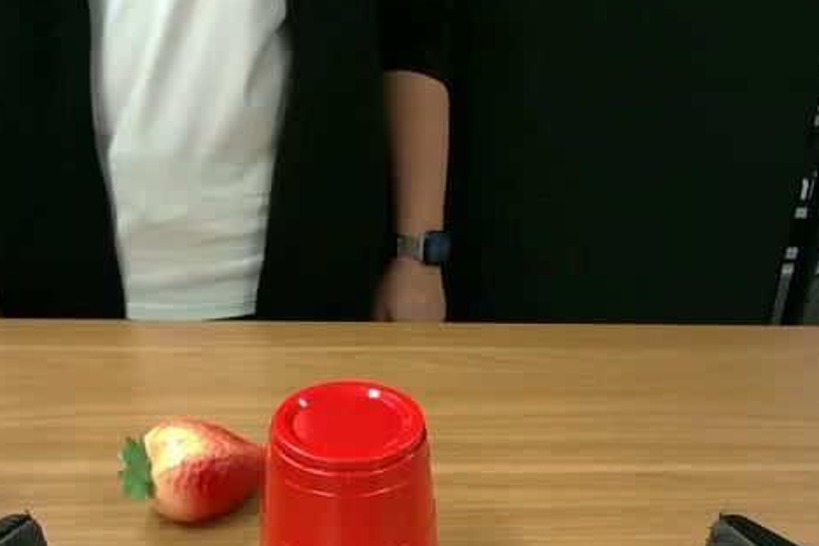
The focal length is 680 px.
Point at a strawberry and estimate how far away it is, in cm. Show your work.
Location: (198, 469)
Endpoints: (132, 439), (245, 498)
Size in pixels = √((245 - 132)² + (498 - 439)²) = 127 px
Physical size ≈ 7.2 cm
Depth = focal length · physical size / size in pixels = 680 · 7.2 / 127 = 38.6 cm
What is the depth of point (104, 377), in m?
0.54
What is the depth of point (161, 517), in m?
0.39
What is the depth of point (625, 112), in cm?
80.7
